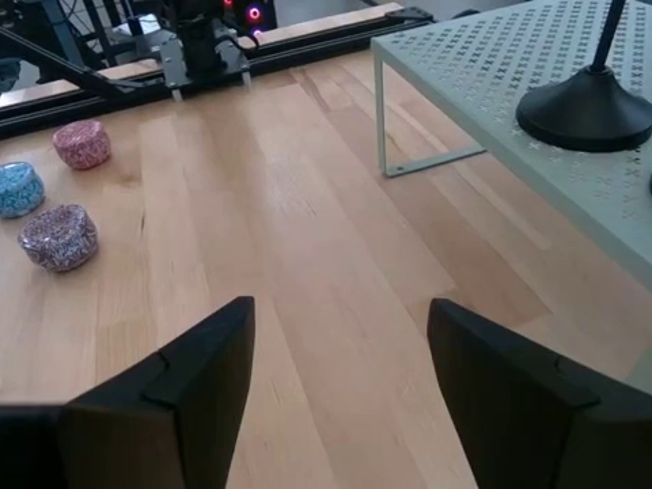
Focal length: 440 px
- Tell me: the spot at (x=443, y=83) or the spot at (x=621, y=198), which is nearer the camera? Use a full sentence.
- Of the spot at (x=443, y=83) and the spot at (x=621, y=198), nearest the camera position is the spot at (x=621, y=198).
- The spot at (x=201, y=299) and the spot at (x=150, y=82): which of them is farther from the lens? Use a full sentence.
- Out of the spot at (x=201, y=299) and the spot at (x=150, y=82), the one further from the camera is the spot at (x=150, y=82).
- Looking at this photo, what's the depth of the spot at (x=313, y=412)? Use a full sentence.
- The spot at (x=313, y=412) lies at roughly 11.3 inches from the camera.
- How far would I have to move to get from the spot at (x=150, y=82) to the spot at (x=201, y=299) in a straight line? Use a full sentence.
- In the real scene, the spot at (x=150, y=82) and the spot at (x=201, y=299) are separated by 17.1 inches, point to point.
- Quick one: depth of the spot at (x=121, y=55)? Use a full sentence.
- In camera coordinates, the spot at (x=121, y=55) has a depth of 105.0 inches.
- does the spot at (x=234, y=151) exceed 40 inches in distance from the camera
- Nope
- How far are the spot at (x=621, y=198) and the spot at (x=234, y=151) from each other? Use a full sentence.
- The distance from the spot at (x=621, y=198) to the spot at (x=234, y=151) is 16.2 inches.
